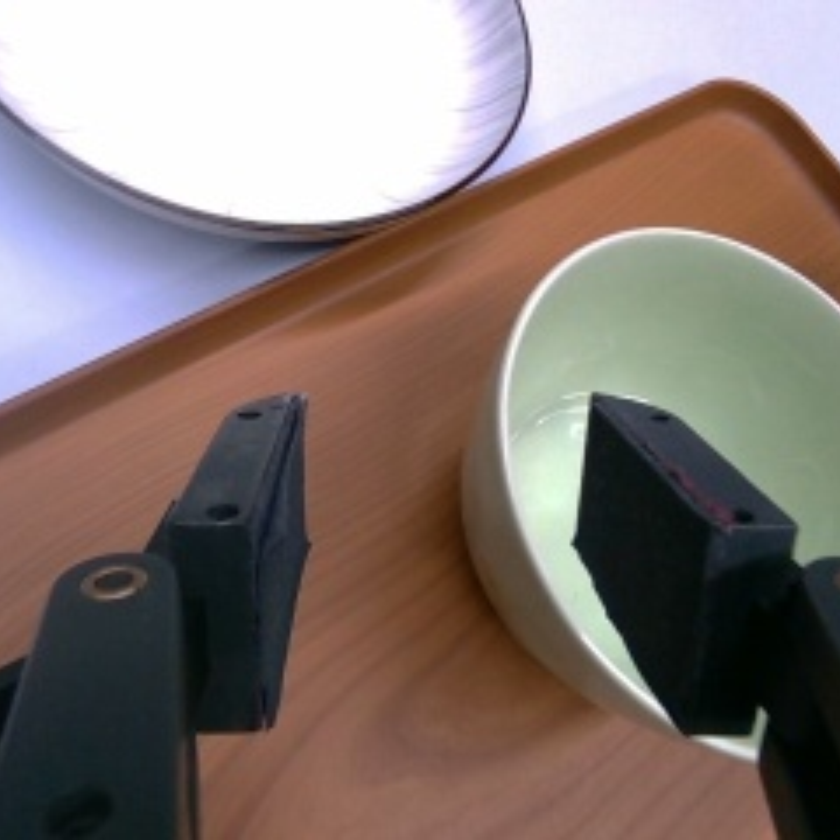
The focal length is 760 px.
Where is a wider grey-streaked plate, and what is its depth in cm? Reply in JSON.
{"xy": [271, 117], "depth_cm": 24.1}
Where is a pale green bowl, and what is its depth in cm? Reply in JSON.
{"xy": [673, 320], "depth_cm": 21.2}
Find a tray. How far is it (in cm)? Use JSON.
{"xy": [435, 743], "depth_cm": 19.1}
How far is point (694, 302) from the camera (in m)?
0.206
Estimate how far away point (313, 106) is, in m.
0.248
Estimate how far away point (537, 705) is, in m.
0.202
